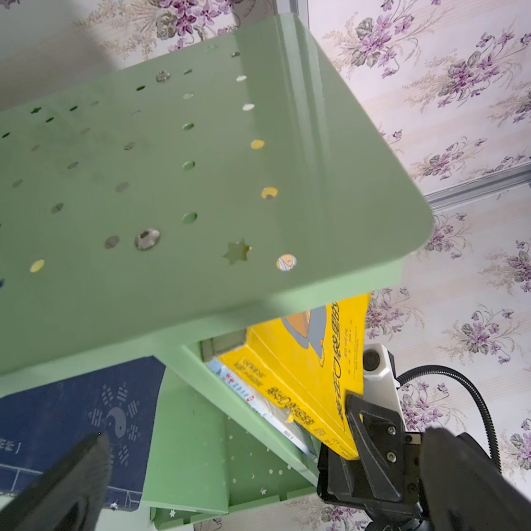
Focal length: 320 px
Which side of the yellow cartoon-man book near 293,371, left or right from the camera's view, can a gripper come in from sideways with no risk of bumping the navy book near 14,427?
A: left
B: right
B
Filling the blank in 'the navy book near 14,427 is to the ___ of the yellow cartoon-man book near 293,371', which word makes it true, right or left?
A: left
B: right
A
